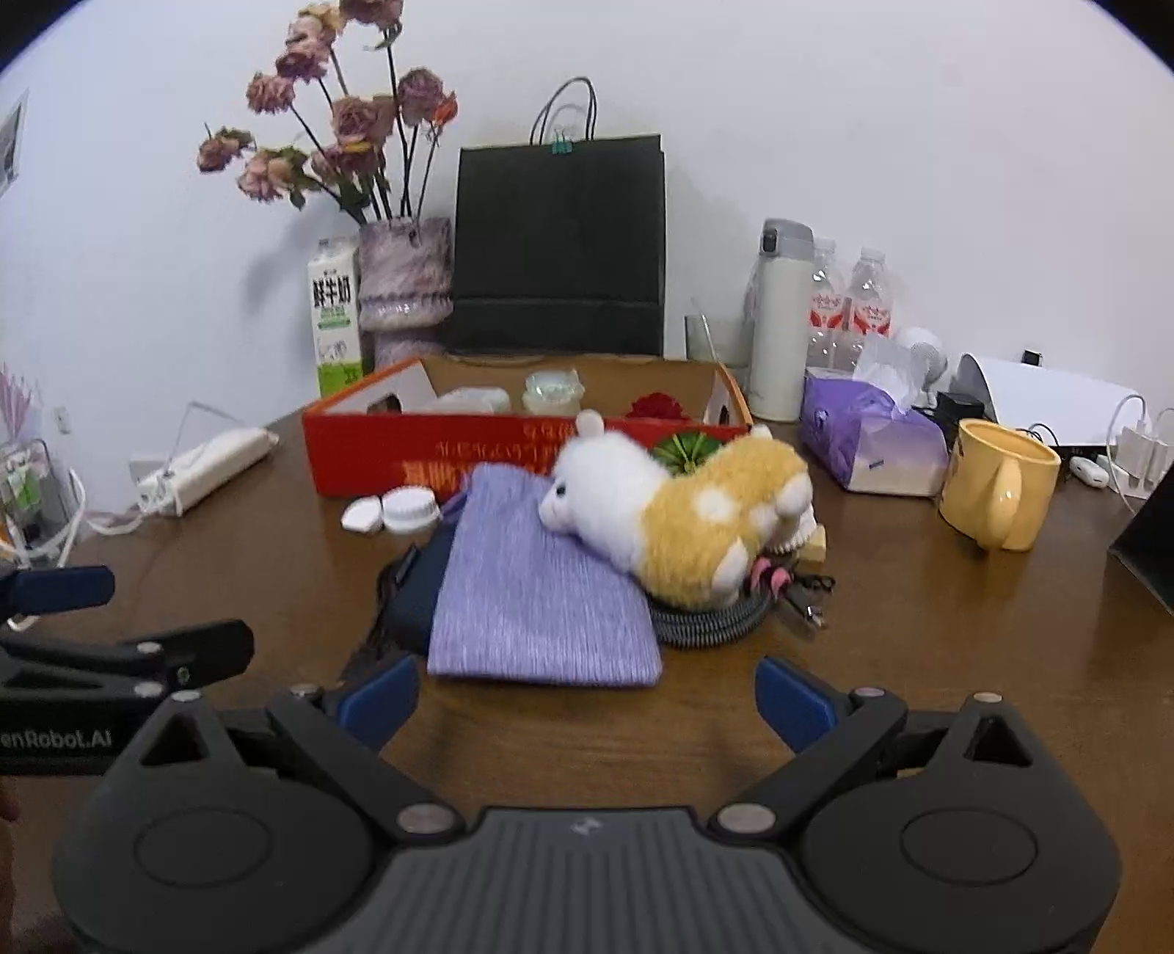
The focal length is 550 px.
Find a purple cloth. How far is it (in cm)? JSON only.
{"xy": [527, 607], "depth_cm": 23.9}
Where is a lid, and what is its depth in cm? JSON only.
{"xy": [409, 508], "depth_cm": 34.9}
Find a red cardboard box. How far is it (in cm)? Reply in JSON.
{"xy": [368, 445], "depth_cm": 37.0}
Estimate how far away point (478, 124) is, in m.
0.59
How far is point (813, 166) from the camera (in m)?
0.55
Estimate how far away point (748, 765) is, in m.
0.19
